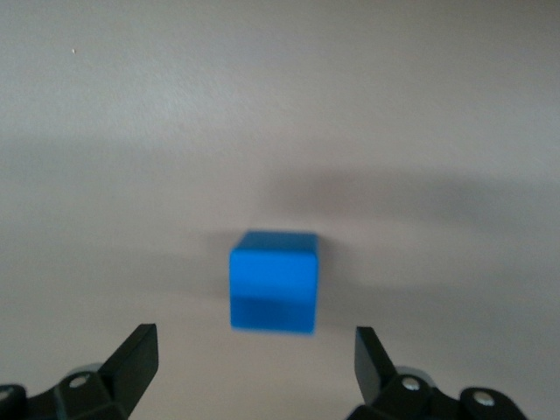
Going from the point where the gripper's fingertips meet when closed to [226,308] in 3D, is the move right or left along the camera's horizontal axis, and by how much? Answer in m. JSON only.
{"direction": "left", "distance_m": 0.030}

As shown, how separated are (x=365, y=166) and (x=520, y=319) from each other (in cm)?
14.8

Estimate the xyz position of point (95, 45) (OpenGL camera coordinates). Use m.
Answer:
(-0.121, 0.108, -0.218)

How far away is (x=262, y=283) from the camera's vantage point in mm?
188

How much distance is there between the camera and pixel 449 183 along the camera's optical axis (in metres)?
0.213

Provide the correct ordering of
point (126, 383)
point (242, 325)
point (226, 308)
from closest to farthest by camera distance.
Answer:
1. point (126, 383)
2. point (242, 325)
3. point (226, 308)

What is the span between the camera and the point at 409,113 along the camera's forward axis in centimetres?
20.8

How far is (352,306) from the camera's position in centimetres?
23.5

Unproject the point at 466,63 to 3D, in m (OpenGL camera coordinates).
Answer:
(0.110, 0.088, -0.199)

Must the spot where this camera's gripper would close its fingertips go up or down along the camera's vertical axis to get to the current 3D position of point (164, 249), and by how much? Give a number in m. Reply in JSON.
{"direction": "up", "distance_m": 0.032}

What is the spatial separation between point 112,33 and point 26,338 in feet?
0.788

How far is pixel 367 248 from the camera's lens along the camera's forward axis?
0.226 m

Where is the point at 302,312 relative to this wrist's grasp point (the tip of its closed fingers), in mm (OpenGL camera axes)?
(22, 3, -27)

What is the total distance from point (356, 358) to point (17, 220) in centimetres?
25.5

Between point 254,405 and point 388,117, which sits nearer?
point 388,117

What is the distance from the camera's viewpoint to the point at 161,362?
259 millimetres

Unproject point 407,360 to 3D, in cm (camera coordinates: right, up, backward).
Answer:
(8.9, -10.6, -23.9)

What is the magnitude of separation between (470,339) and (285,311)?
0.138 m

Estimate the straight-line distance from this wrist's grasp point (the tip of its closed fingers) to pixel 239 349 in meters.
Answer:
0.099

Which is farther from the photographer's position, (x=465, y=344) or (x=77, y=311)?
(x=77, y=311)

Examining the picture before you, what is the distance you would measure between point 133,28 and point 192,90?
53 mm

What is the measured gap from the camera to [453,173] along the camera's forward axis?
0.212 meters

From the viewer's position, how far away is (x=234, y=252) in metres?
0.187

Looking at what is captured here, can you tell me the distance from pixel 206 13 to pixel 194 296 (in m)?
0.188

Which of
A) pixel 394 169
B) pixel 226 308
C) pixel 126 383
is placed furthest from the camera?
pixel 226 308

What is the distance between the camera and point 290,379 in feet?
0.824
